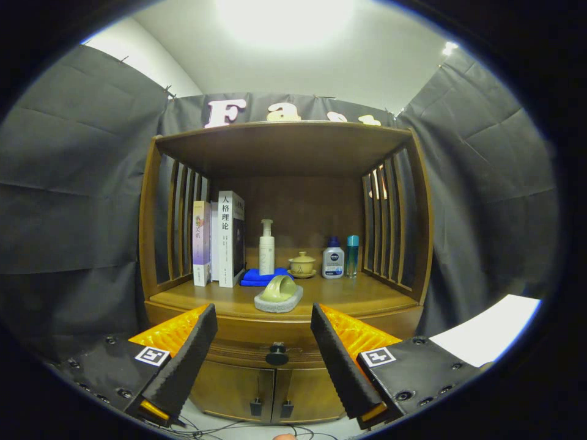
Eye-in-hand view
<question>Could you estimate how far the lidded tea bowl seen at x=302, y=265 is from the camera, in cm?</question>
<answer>Around 54.1 centimetres.</answer>
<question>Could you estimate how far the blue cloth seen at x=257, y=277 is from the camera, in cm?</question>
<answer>Around 47.5 centimetres.</answer>
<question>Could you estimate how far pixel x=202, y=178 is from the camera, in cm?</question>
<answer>Around 57.4 centimetres.</answer>
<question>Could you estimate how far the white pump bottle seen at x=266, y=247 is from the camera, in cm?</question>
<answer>Around 53.6 centimetres.</answer>
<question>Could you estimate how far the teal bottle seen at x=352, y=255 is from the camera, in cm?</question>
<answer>Around 55.8 centimetres.</answer>
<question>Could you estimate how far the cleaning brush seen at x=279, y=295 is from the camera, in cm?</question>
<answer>Around 31.7 centimetres.</answer>
